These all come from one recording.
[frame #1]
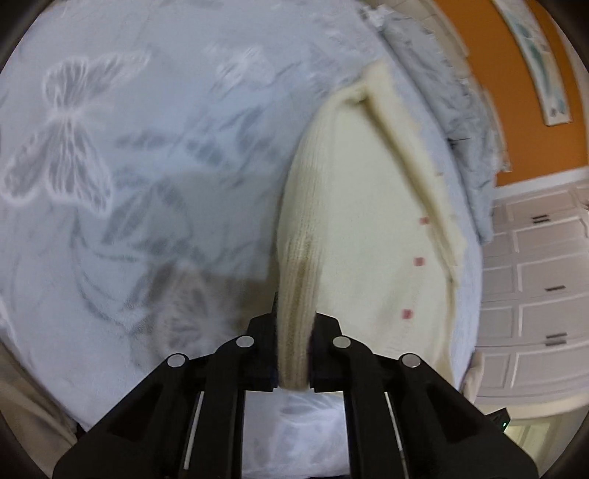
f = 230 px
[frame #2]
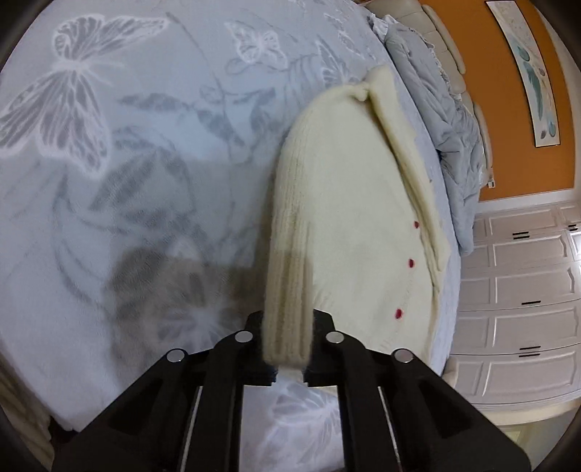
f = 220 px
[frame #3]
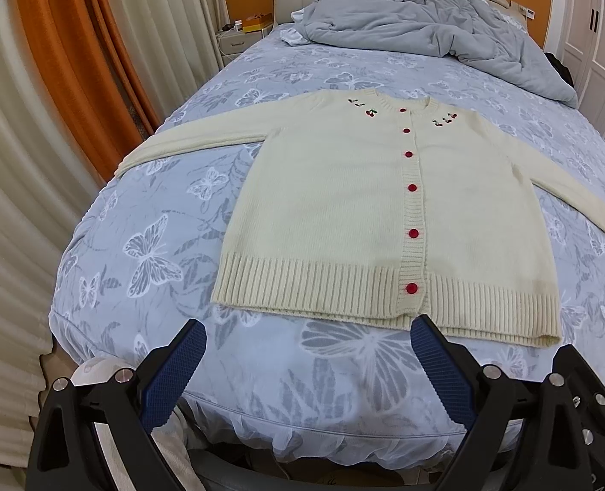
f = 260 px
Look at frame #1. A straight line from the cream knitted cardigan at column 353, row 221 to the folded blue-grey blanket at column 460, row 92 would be 1496mm long.
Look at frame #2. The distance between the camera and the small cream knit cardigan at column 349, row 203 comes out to 186mm.
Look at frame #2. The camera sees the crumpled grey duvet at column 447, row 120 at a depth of 832mm.
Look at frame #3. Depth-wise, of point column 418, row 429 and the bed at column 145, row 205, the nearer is point column 418, row 429.
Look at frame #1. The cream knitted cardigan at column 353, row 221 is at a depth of 208mm.
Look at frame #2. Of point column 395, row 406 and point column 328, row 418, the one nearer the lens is point column 395, row 406.
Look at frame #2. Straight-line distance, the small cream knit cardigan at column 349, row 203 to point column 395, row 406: 161mm.
